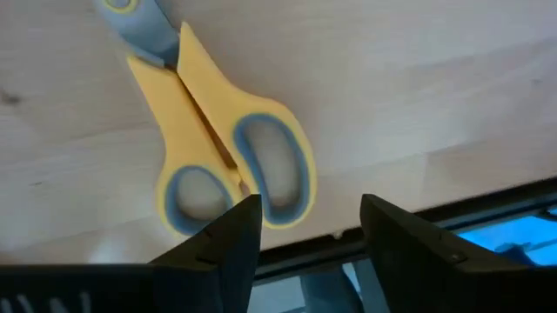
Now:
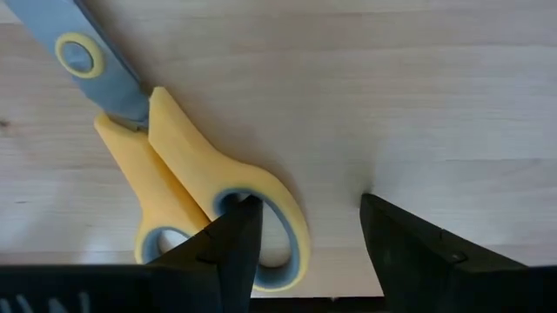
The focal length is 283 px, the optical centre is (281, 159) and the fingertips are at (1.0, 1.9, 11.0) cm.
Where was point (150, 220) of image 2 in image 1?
[173, 160]
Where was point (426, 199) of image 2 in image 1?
[406, 108]
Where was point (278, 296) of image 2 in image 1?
[285, 240]
